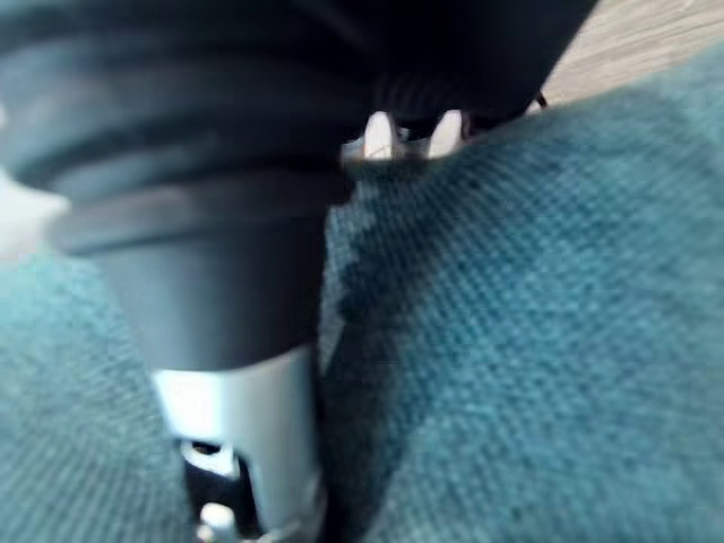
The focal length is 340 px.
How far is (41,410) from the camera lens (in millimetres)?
81

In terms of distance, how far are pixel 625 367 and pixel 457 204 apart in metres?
0.049

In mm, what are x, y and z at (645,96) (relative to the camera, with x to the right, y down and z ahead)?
(74, -47, 84)

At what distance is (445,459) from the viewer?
65 mm

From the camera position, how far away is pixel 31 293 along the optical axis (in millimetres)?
106

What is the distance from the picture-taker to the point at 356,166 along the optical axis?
0.320ft

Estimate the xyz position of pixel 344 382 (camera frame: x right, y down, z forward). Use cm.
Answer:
(-0.2, 2.2, 7.7)

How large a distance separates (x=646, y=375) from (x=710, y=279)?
25mm

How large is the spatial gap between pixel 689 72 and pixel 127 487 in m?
0.165

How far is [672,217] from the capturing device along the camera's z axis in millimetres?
71

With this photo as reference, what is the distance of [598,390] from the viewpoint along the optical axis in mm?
62

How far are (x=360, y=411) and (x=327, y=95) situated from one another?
60 millimetres

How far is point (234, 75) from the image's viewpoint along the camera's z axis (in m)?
0.042

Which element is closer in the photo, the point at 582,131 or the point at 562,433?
the point at 562,433

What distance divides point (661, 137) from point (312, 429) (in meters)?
0.101

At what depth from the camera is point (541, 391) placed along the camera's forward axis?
65mm

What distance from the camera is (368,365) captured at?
77mm

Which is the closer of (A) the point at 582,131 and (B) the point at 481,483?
(B) the point at 481,483

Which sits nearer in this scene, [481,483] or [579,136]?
[481,483]

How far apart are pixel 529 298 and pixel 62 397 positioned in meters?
0.113

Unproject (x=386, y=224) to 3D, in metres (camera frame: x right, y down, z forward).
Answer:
(0.009, -0.016, 0.089)
